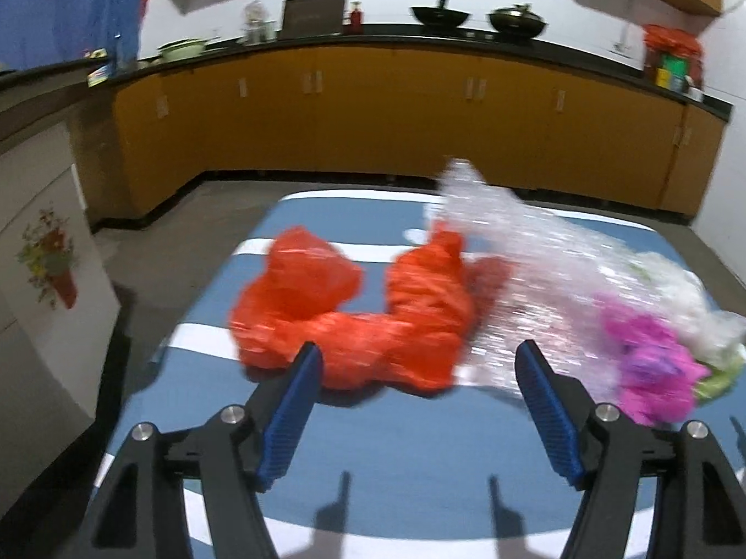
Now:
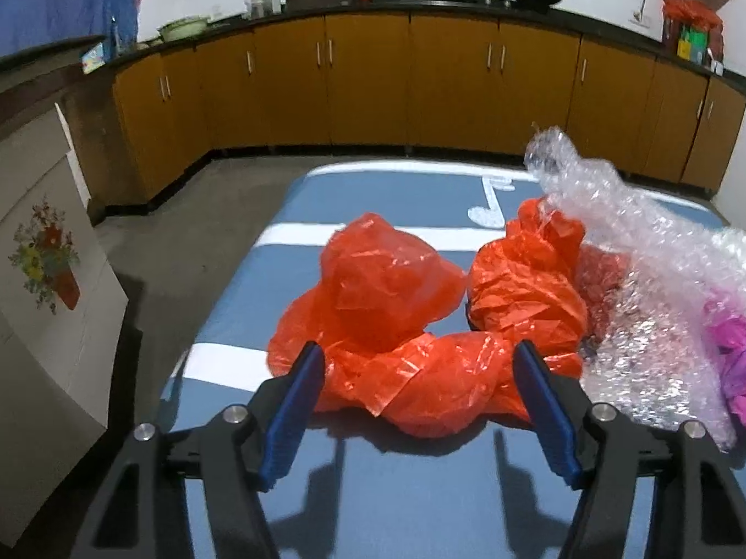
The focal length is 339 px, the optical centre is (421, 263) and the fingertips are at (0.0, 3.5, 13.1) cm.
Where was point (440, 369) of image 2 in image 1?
[339, 334]
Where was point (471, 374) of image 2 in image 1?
[364, 341]
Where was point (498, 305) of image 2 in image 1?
[400, 298]
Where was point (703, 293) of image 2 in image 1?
[590, 293]
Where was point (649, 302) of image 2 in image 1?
[533, 300]
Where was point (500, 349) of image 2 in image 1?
[390, 326]
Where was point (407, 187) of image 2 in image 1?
[354, 211]
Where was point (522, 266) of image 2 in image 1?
[421, 269]
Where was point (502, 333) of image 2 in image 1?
[395, 316]
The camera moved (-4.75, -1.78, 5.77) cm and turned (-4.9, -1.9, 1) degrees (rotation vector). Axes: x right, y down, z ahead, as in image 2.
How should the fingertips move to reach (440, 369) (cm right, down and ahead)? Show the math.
Match in image 1: (339, 334)
Lens distortion: small
With the camera's turn undone = (339, 334) rotated by (4.9, 1.9, -1) degrees = (353, 305)
Parallax in x = 353 - 440 = -87 px
Pixels from centre = 353 - 421 = -68 px
Depth = (focal length * move right - pixels from centre * move ahead) / parallax = (339 * (-4.75) - (-68) * 5.77) / (-87) = (-1610.25 - (-392.36)) / (-87) = -1217.89 / (-87) = 14.0 cm
Right of the camera: about 0.8 cm
Down from the camera: about 4.6 cm
Offset = (right, down, depth) - fingertips = (0.8, 4.6, 14.0) - (0.0, 3.5, 13.1) = (0.8, 1.1, 0.9) cm
Between the fingers? maybe
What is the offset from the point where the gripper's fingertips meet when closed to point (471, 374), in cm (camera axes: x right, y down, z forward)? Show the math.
Match in image 1: (364, 341)
Lens distortion: small
With the camera's turn undone = (364, 341) rotated by (4.9, 1.9, -1) degrees = (377, 312)
Parallax in x = 377 - 471 = -94 px
Pixels from centre = 377 - 421 = -44 px
Depth = (focal length * move right - pixels from centre * move ahead) / parallax = (339 * (-4.75) - (-44) * 5.77) / (-94) = (-1610.25 - (-253.88)) / (-94) = -1356.37 / (-94) = 14.4 cm
Right of the camera: about 2.2 cm
Down from the camera: about 4.9 cm
Offset = (right, down, depth) - fingertips = (2.2, 4.9, 14.4) - (0.0, 3.5, 13.1) = (2.2, 1.4, 1.3) cm
Between the fingers? maybe
